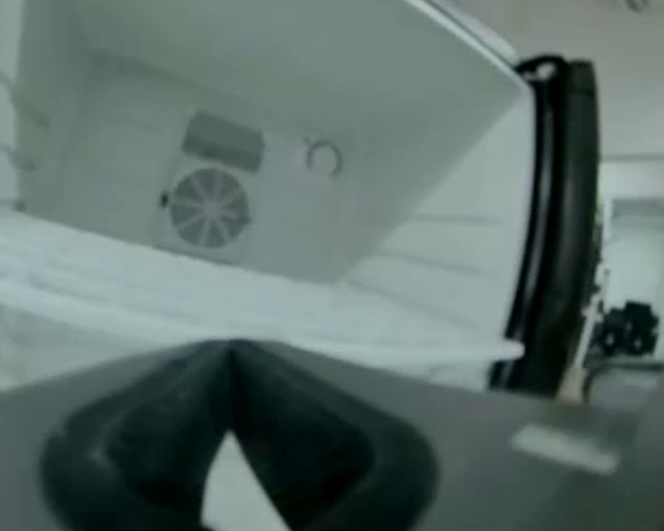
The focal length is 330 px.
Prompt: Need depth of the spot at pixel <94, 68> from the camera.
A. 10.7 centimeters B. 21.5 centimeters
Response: B

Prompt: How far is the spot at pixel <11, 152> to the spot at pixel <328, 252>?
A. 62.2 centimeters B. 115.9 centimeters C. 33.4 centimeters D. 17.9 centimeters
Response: C

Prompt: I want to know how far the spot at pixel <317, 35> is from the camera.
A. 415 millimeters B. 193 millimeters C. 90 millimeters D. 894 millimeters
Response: B

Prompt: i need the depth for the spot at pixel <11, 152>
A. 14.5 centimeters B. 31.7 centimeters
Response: A

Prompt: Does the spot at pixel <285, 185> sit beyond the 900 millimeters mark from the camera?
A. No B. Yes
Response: A

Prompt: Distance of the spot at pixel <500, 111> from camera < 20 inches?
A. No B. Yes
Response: B

